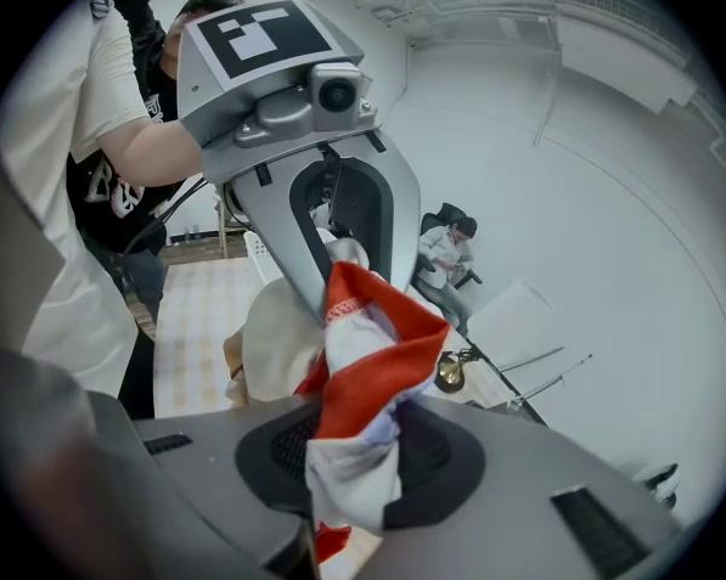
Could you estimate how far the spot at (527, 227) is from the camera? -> ~1.141 m
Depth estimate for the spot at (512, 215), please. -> ~1.206 m
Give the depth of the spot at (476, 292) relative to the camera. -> ~1.562 m
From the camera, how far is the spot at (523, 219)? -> ~1.147 m
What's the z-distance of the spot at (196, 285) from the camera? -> ~0.474 m
